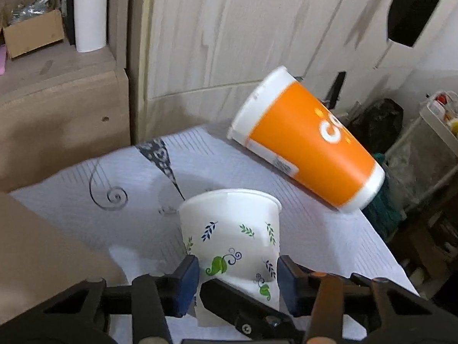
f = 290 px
**Question:** Looking at this photo, is the white paper cup @ (230, 228) or the orange cup @ (281, 123) farther from where the picture was taken?
**Answer:** The orange cup.

**Question:** The orange cup @ (281, 123) — how wide is it in reality (cm)? A rough figure will do. Don't use digits.
**Answer:** Seven centimetres.

